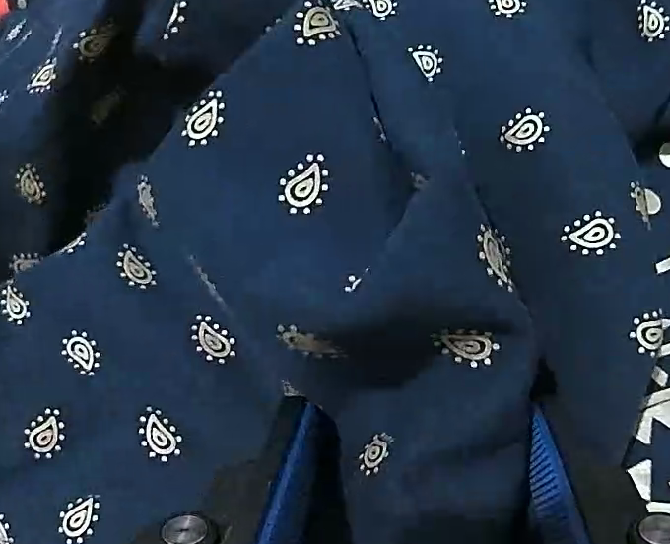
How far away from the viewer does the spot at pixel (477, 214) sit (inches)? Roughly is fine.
4 inches.

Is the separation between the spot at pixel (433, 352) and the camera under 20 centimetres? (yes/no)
Yes.

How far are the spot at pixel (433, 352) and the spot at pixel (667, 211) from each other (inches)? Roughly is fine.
3 inches.

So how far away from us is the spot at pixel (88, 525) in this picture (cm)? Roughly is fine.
11 centimetres.

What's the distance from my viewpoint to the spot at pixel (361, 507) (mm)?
97 millimetres.

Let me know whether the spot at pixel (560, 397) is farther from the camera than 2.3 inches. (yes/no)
Yes.

